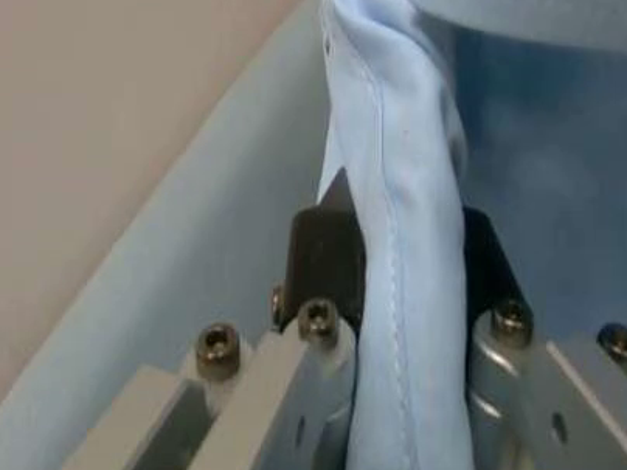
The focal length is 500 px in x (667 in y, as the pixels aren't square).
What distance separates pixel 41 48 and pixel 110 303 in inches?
8.59

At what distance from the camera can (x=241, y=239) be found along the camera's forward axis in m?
0.609

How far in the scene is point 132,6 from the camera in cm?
62.2

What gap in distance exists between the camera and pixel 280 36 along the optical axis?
76.7cm

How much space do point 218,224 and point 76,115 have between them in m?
0.179

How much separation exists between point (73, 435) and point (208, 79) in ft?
1.311

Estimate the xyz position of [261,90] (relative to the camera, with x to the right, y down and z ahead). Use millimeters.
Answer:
(-72, -151, 701)

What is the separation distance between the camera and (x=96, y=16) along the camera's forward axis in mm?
585

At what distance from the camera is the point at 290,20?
0.787 metres

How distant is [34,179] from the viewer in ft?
1.733

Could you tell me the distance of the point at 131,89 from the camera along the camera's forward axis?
620 mm

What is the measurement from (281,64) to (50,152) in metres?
0.323

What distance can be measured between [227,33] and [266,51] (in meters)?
0.061

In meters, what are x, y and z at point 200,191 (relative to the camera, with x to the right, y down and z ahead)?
(-0.132, -0.039, 0.596)

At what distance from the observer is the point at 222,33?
0.735 m

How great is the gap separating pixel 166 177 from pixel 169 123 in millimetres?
69

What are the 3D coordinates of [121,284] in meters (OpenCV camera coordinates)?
(-0.194, 0.037, 0.518)

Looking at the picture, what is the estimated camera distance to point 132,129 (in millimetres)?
619
